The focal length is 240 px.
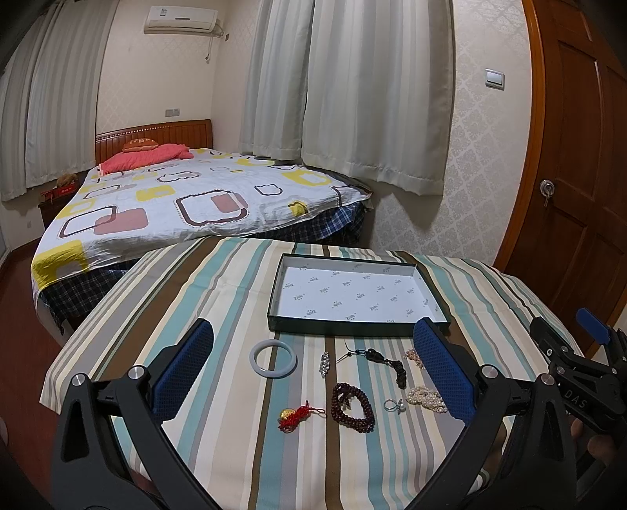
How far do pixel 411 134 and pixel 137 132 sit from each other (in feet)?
8.239

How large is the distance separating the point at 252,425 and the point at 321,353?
6.20 inches

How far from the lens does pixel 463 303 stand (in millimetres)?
482

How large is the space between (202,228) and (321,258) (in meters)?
0.400

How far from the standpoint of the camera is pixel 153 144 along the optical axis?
1710 mm

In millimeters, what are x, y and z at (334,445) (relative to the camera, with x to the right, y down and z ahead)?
(24, 228, 218)

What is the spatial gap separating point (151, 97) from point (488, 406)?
9.769 feet

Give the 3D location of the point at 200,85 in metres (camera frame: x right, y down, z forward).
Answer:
(-1.312, -1.928, 2.062)

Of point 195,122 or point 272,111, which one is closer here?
point 272,111

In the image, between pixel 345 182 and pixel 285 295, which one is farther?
pixel 345 182

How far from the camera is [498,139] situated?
691 mm

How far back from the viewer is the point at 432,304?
460 millimetres

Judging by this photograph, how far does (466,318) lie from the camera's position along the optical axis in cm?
43.7

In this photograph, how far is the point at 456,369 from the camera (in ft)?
0.227

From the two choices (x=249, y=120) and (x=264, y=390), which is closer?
(x=264, y=390)

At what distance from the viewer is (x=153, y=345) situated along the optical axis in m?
0.308

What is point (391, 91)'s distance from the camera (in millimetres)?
907

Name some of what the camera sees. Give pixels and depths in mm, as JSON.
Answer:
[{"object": "striped tablecloth", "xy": [235, 298], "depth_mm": 442}, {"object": "bed", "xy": [196, 204], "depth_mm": 786}]
